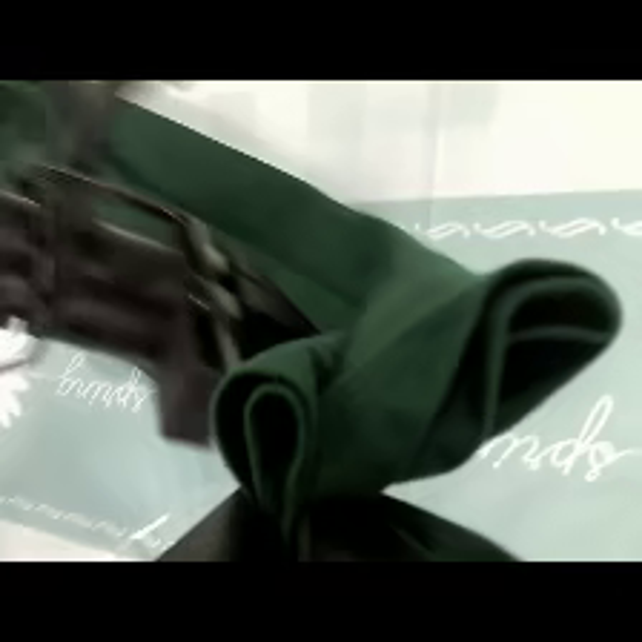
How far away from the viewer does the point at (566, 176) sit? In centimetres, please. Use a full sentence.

The camera is separated from the point at (566, 176) by 35.5 centimetres.

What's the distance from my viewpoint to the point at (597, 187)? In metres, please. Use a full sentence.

The point at (597, 187) lies at roughly 0.348 metres from the camera.

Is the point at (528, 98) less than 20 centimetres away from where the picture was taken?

no

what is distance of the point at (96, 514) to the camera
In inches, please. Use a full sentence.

In camera coordinates, the point at (96, 514) has a depth of 21.2 inches.

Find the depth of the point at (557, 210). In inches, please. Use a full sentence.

Looking through the camera, the point at (557, 210) is about 14.1 inches away.

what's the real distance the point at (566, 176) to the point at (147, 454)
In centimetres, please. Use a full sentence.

The distance of the point at (566, 176) from the point at (147, 454) is about 34.5 centimetres.

